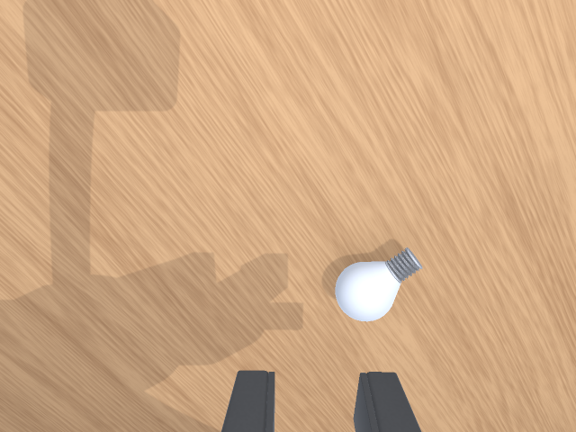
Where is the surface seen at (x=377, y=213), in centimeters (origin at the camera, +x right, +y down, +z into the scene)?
(4.1, -0.1, 18.5)

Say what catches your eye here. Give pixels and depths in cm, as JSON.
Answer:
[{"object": "bulb", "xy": [373, 285], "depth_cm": 17.4}]

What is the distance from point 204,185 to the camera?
179 millimetres

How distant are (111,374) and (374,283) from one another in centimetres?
15.8

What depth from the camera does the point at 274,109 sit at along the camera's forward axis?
0.541 feet

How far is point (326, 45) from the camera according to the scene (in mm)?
155

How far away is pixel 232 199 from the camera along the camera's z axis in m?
0.18

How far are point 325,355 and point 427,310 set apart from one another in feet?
0.20

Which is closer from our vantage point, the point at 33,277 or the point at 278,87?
the point at 278,87

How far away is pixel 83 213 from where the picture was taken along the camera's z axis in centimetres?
18.4

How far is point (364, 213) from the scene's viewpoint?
7.30 inches

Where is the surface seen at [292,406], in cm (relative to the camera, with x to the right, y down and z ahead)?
(0.2, 11.3, 23.8)

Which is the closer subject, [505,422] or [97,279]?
[97,279]

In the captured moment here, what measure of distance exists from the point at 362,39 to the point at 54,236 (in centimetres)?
16.2

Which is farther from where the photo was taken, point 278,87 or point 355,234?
point 355,234

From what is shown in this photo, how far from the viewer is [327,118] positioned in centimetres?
16.7

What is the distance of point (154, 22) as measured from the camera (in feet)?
0.50

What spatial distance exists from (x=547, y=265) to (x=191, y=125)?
0.18 m
